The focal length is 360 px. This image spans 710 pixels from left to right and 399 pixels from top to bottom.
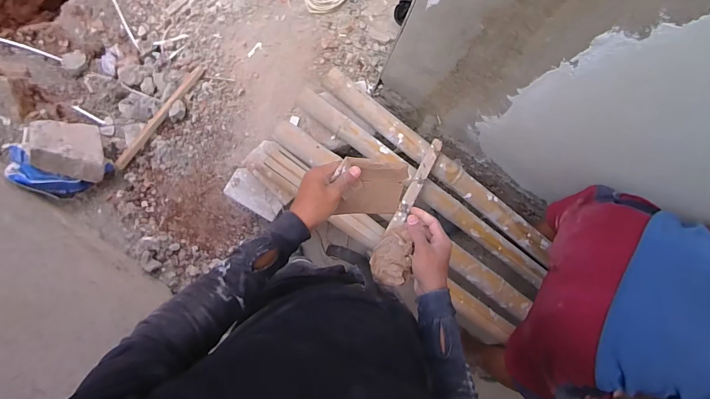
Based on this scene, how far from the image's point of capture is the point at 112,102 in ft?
5.514

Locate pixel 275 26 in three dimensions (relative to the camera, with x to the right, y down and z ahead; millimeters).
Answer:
(-361, -798, 1614)

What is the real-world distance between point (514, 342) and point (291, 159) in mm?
856

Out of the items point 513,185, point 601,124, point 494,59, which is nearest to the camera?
point 494,59

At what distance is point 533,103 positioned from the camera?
90.2cm

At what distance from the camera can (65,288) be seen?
0.892 metres

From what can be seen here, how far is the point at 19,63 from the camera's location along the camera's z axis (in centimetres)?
157.5

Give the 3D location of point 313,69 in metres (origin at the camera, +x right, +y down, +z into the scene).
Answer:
(-0.175, -0.567, 1.522)

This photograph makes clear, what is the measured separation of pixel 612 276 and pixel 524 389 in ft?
1.780

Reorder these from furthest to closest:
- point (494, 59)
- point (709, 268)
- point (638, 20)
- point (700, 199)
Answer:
point (700, 199) > point (494, 59) > point (709, 268) > point (638, 20)

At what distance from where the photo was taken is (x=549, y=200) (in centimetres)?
126.8

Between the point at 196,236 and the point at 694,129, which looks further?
the point at 196,236

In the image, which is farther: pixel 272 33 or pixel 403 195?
pixel 272 33

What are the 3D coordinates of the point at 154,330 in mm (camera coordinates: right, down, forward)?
(-214, 139, 394)

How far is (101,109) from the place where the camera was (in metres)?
1.625

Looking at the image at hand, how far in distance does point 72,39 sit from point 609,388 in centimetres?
240.2

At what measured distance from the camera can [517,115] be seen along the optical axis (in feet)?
3.142

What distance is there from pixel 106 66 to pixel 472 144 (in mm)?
1698

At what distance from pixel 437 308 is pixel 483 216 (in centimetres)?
75.4

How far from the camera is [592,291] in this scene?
666 mm

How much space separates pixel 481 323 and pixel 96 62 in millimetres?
2014

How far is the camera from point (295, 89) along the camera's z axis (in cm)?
153.3
